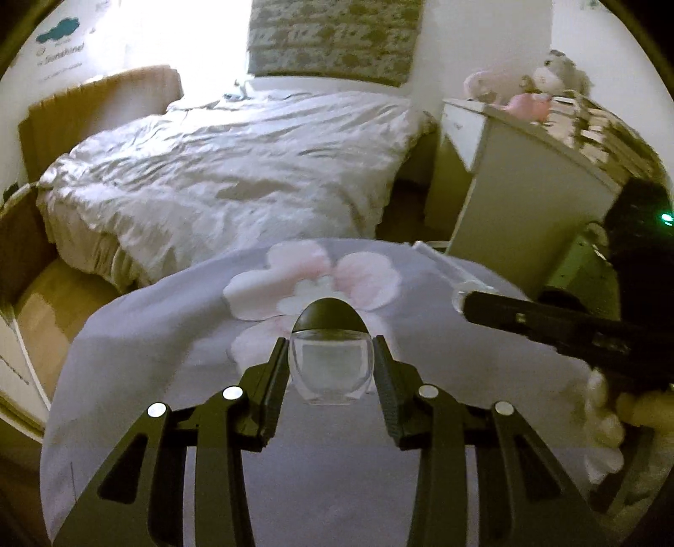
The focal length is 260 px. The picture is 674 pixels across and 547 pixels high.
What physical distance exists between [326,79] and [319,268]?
70.01 inches

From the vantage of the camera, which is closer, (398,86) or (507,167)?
(507,167)

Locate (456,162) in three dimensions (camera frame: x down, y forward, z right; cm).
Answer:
(-57.9, 106.3, 60.7)

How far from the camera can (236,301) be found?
214 mm

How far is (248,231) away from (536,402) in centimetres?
45.3

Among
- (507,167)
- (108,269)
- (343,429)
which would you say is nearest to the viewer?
(343,429)

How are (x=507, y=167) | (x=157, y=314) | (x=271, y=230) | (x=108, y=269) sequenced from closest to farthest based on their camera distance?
(x=157, y=314)
(x=271, y=230)
(x=507, y=167)
(x=108, y=269)

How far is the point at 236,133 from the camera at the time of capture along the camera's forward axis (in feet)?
3.545

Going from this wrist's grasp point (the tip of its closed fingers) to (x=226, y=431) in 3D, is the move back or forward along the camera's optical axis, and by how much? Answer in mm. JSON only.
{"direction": "back", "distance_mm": 72}

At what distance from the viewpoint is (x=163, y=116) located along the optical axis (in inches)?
55.70

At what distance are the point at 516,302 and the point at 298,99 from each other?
72.17 inches

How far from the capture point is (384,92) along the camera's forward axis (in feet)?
4.375

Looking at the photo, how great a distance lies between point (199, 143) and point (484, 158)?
1.147 metres

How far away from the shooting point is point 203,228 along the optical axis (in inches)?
15.92

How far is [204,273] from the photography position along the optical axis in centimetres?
23.1

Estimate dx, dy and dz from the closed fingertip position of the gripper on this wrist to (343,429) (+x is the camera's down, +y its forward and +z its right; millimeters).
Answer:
(63, 21, 8)

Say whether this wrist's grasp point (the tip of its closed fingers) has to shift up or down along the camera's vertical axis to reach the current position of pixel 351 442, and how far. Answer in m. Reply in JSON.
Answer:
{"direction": "down", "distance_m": 0.070}

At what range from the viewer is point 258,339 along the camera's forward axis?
193 millimetres

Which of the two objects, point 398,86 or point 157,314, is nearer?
point 157,314

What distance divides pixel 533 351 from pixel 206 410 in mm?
277

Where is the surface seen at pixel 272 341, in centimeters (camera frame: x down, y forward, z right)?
(4.6, 19.3, -4.5)

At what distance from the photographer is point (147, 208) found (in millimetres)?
418

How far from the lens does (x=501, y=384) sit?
6.98 inches

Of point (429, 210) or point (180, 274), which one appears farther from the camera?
point (429, 210)

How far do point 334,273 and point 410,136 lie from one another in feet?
3.742

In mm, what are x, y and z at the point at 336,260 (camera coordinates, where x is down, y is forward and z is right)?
(-21, 264, 6)

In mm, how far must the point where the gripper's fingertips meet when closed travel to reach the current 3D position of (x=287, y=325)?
82
